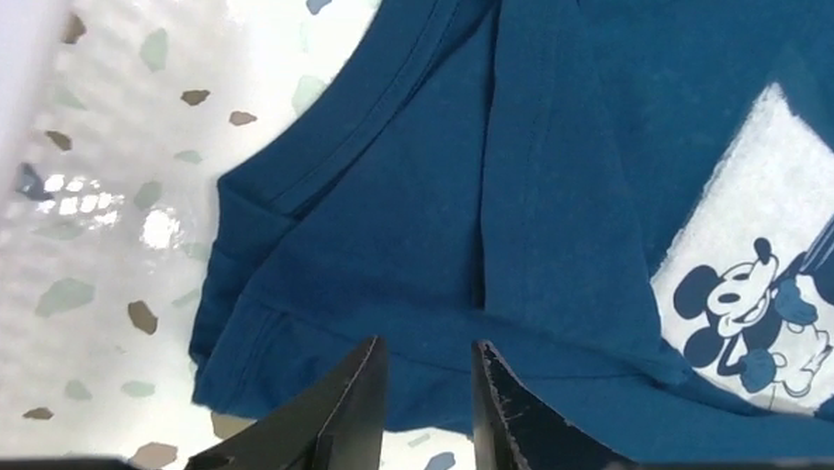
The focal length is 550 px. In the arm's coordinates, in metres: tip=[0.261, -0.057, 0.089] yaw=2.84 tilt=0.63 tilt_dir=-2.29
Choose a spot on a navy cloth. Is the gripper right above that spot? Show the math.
Navy cloth: at (497, 176)
Going straight down, the gripper lands at: (378, 267)
Offset right in the picture ≈ 0.050 m
Offset up in the picture ≈ 0.035 m
Picture right, in the arm's axes = (cos(yaw), sin(yaw)) = (cos(2.84), sin(2.84)) = (-0.955, 0.297)
Picture up, in the arm's axes = (-sin(yaw), cos(yaw)) = (-0.297, -0.955)
Move = offset right × picture right + offset up × picture up = 0.050 × (-0.955, 0.297) + 0.035 × (-0.297, -0.955) = (-0.058, -0.019) m
Goal = tip + move = (0.261, -0.057) + (-0.058, -0.019) = (0.203, -0.076) m
Length of the move = √((-0.058)² + (-0.019)²) = 0.061 m
Lined up (within 0.02 m)? 0.061 ≥ 0.02, so no
